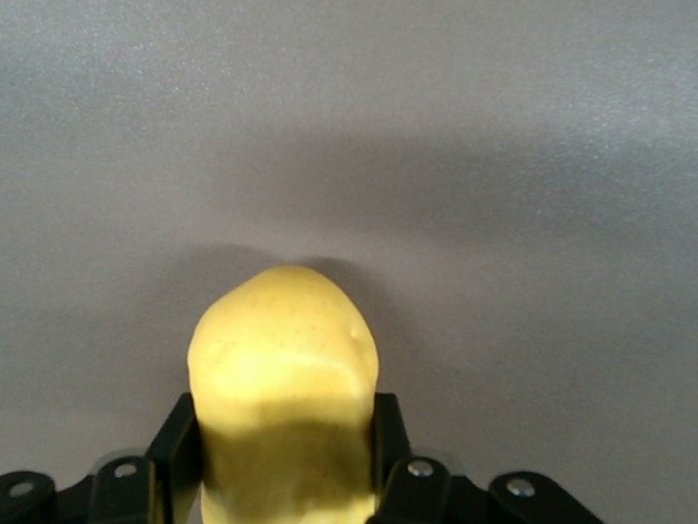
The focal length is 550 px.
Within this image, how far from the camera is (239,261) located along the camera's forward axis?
16.5 cm

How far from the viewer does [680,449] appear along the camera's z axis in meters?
0.185

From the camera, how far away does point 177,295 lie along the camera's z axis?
0.550 ft

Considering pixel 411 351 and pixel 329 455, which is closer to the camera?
pixel 329 455

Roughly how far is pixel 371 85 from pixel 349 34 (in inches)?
0.59

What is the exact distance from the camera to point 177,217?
161 mm

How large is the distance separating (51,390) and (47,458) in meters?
0.025

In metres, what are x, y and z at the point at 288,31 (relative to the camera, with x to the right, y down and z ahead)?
(-0.017, -0.064, 0.148)

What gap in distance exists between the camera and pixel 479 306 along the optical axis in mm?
171

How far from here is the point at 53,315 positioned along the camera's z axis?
0.168 meters

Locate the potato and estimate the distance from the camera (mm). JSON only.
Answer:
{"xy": [285, 431], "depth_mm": 128}

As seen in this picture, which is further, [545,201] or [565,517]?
[545,201]

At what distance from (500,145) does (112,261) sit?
0.395 feet

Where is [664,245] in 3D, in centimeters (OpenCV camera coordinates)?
(9.4, -0.5, 16.7)

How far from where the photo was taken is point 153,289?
167 mm

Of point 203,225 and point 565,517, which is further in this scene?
point 203,225

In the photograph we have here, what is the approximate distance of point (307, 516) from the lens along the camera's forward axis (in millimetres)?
130

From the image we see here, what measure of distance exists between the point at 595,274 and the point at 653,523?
9.2 centimetres
